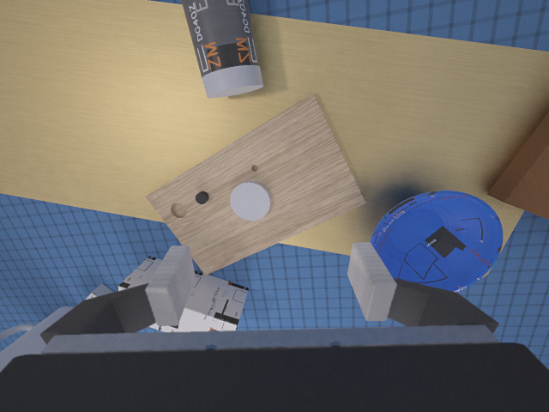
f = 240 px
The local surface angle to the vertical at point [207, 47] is 71 degrees.
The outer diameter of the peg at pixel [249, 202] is 45 millimeters.
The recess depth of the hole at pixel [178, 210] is 6 millimeters.
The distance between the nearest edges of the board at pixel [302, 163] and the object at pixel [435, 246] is 25 millimeters.
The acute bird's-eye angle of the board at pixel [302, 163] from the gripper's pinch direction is 30 degrees.
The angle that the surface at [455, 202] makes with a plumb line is 39 degrees.
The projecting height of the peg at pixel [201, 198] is 7 millimeters.
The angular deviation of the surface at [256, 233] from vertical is 90 degrees.
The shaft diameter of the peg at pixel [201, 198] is 13 millimeters.
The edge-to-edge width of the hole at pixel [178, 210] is 20 millimeters.
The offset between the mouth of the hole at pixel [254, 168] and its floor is 4 millimeters.
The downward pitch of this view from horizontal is 67 degrees.
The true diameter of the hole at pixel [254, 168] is 7 millimeters.
